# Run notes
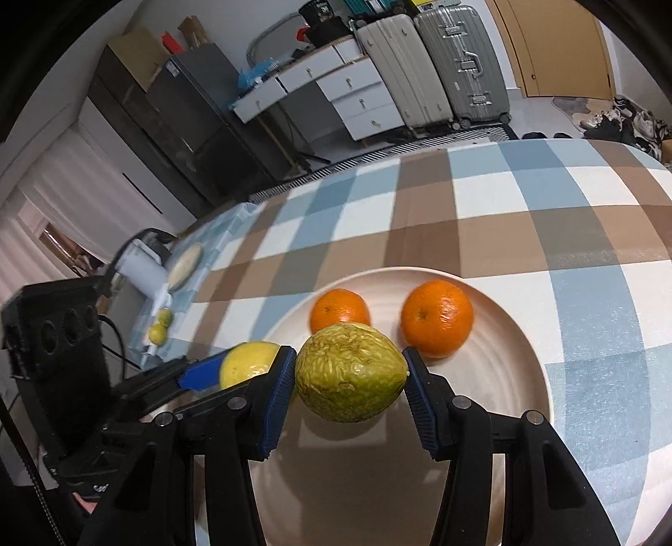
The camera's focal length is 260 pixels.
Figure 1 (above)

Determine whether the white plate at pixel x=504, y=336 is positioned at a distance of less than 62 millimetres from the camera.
No
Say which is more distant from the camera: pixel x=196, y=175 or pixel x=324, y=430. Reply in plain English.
Pixel x=196, y=175 is the farther one.
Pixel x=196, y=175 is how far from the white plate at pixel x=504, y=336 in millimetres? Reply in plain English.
That's roughly 2629 millimetres.
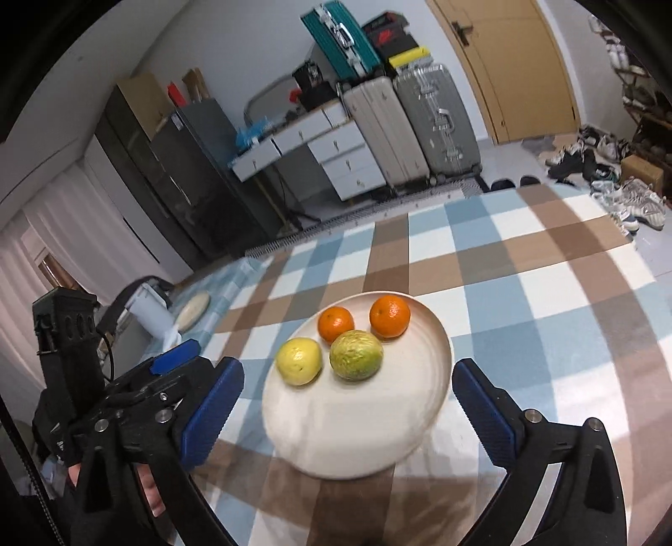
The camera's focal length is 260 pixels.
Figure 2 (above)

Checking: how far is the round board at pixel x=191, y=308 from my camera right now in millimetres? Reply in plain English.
About 866 millimetres.
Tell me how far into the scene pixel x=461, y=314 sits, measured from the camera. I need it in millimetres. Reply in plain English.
The depth is 242 millimetres.
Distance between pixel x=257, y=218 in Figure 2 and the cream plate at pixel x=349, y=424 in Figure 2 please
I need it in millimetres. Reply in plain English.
roughly 2010 millimetres
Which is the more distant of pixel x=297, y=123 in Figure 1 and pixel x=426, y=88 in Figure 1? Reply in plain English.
Looks like pixel x=297, y=123 in Figure 1.
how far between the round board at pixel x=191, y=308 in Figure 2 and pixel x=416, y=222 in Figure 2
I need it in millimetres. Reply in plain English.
Best guess: 874 millimetres.
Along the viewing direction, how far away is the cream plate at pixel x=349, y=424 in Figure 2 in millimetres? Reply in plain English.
It's about 212 millimetres away.
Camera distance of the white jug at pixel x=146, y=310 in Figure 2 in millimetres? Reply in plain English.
Looks like 847 millimetres.
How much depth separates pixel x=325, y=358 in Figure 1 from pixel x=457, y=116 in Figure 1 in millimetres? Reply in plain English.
1007 millimetres behind.
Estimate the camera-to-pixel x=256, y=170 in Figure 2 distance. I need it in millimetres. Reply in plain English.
About 1610 millimetres.
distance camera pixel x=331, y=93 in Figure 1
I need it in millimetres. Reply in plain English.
It's about 1168 millimetres away.
